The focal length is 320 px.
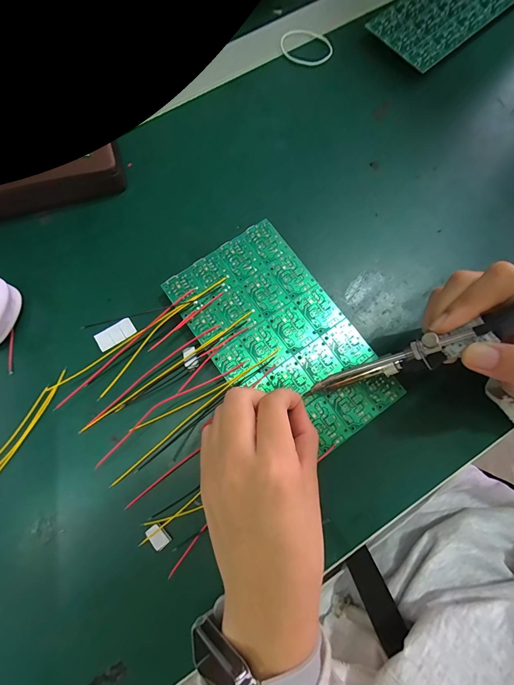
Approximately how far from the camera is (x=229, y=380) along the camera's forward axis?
0.234 m

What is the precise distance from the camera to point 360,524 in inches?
8.96

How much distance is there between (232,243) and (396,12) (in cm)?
29.4

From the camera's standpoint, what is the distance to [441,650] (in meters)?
0.207

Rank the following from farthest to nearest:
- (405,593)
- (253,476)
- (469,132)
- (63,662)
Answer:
(469,132)
(405,593)
(63,662)
(253,476)

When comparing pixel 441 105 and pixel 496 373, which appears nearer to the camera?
pixel 496 373

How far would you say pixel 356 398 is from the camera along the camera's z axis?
0.764 feet

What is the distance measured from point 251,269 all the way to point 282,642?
0.226m

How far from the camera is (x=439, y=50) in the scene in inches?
11.94

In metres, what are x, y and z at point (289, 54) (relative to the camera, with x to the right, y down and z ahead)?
(0.032, -0.287, 0.318)

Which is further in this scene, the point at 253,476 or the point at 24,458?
the point at 24,458

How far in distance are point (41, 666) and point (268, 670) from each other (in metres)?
0.167

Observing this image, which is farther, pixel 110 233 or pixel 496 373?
pixel 110 233

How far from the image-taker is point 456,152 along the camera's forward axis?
294 millimetres

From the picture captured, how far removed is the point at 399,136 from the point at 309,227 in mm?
129

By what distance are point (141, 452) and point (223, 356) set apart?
0.308 ft

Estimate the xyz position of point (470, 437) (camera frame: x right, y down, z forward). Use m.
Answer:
(0.162, 0.072, 0.242)

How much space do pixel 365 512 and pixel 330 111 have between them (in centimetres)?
35.6

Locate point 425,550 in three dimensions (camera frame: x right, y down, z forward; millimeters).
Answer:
(145, 179, 274)

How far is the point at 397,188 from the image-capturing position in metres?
0.290

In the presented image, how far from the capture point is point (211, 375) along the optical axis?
24.8 centimetres

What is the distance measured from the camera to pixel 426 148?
0.295 metres

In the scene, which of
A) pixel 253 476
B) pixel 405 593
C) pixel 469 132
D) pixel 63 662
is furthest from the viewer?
pixel 469 132
